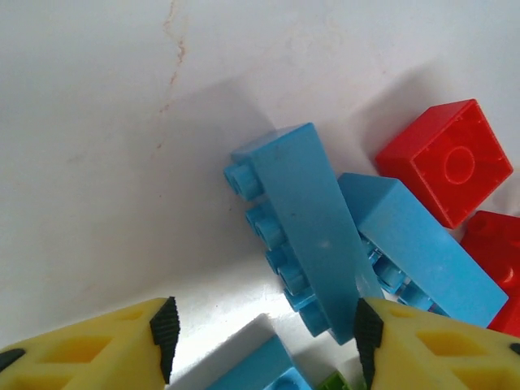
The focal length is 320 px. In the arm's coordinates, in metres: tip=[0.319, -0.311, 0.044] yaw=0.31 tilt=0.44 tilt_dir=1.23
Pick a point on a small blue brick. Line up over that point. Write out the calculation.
Small blue brick: at (423, 266)
Spot straight below the gripper: (247, 283)
Error right in the image ≈ 0.049 m
Error up in the image ≈ 0.012 m
Image right, in the arm's axes = (cos(yaw), sin(yaw)) = (cos(0.31), sin(0.31)) = (0.952, 0.305)
Image up, in the arm's axes = (-sin(yaw), cos(yaw)) = (-0.305, 0.952)
Move = error right × image right + error up × image up = 0.049 × (0.952, 0.305) + 0.012 × (-0.305, 0.952) = (0.043, 0.026) m
Target = tip + move = (0.319, -0.311) + (0.043, 0.026) = (0.362, -0.285) m
Length of the move = √(0.043² + 0.026²) = 0.050 m
Lined up before moving (within 0.02 m)? 0.050 ≥ 0.02, so no
